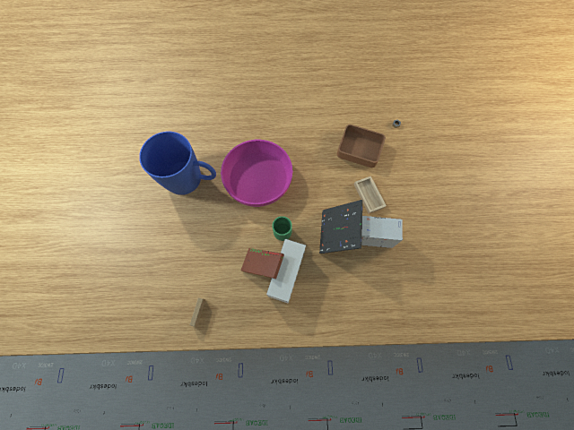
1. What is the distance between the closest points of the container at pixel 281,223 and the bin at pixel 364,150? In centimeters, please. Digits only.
19
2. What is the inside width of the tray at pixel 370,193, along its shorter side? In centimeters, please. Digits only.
3
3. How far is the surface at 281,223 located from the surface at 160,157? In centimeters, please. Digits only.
28
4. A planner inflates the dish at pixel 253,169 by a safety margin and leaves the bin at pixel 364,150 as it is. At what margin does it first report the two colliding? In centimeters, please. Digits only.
11
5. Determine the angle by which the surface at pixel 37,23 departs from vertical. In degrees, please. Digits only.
90
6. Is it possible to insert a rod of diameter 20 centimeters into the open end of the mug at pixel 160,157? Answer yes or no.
no
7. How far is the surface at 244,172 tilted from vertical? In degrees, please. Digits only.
90
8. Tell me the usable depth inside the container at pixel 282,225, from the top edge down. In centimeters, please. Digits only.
4
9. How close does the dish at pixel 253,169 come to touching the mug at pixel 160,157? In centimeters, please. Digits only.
1
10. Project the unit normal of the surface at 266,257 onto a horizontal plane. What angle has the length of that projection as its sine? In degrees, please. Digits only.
38
